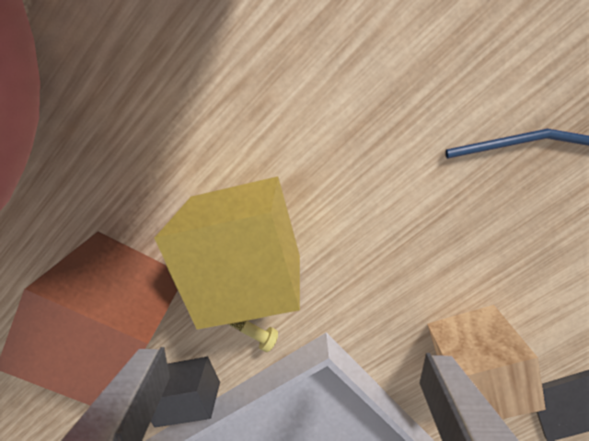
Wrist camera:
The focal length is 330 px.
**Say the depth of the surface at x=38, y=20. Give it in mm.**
Roughly 111 mm.

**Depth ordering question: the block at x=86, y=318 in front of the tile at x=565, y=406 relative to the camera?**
yes

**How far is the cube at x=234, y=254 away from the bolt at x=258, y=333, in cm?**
Just about 6.7 cm.

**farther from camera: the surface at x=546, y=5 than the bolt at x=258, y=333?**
no

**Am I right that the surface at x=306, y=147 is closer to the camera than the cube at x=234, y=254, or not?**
no

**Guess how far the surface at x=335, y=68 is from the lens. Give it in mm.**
It's roughly 116 mm from the lens.

